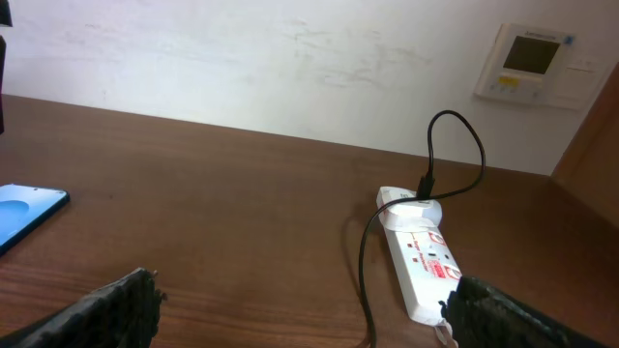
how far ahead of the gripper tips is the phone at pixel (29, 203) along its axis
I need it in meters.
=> 0.215 m.
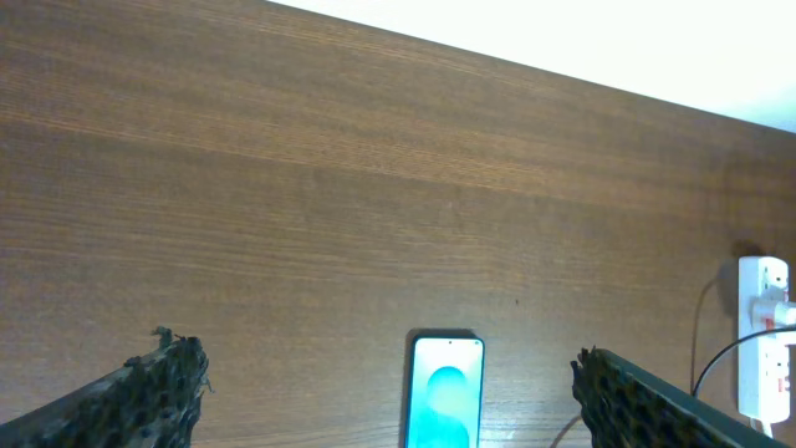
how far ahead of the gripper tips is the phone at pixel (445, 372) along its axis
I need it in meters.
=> 0.219 m.
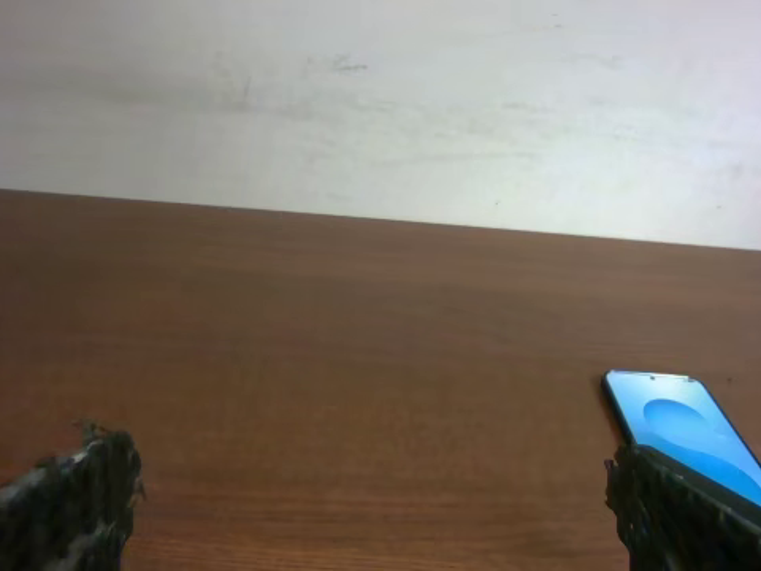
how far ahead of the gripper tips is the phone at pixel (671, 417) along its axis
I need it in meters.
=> 0.206 m.
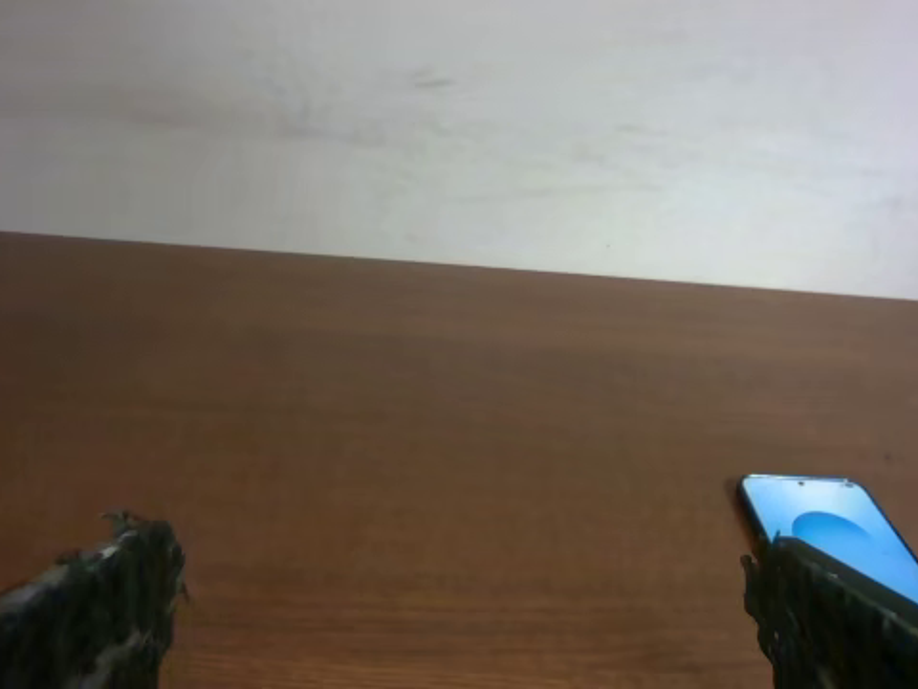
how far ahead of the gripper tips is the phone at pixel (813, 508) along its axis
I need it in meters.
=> 0.203 m.
